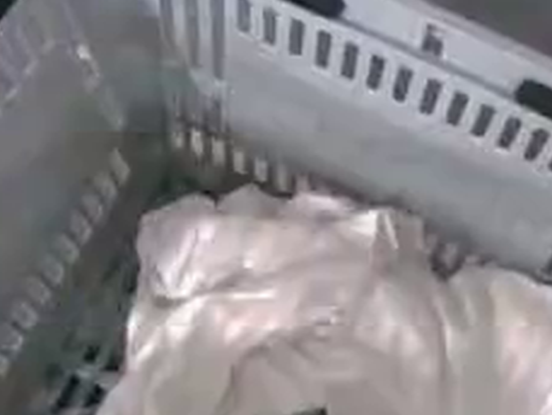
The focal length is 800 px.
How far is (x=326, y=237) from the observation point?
20.06 inches

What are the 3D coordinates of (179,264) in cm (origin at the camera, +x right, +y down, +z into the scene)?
(-5.7, 3.6, 52.2)

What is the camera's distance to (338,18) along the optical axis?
1.440 feet

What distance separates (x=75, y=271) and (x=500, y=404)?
0.288 metres

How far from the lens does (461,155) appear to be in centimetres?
46.0

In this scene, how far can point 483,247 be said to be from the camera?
0.519 meters

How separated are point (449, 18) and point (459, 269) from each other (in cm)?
20.3

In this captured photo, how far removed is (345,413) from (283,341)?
0.057 m

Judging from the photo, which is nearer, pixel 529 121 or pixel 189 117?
pixel 529 121

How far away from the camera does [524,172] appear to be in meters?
0.445

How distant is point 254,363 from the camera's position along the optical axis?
0.477 m

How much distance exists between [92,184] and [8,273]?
0.083m

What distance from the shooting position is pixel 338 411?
46.6 cm

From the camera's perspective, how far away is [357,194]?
539 millimetres

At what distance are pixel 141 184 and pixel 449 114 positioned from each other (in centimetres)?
24.4

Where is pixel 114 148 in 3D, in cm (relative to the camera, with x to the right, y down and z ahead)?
(-10.3, -3.9, 56.8)

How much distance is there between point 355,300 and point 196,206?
0.126 metres

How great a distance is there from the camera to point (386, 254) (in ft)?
1.646

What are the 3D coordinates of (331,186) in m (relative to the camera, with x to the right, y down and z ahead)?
(0.040, -0.014, 0.549)
